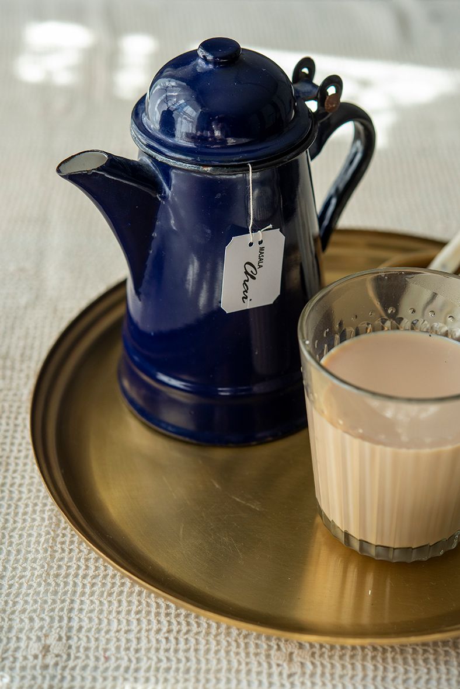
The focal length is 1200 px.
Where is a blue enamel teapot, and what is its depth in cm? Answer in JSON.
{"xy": [192, 225], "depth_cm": 59.5}
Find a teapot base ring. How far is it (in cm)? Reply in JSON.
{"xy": [212, 411], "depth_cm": 64.6}
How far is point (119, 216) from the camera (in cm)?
60.5
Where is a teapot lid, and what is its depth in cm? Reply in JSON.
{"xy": [222, 109], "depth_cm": 56.4}
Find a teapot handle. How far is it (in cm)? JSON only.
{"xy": [327, 128], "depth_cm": 63.1}
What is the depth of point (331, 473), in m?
0.585
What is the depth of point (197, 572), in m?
0.589
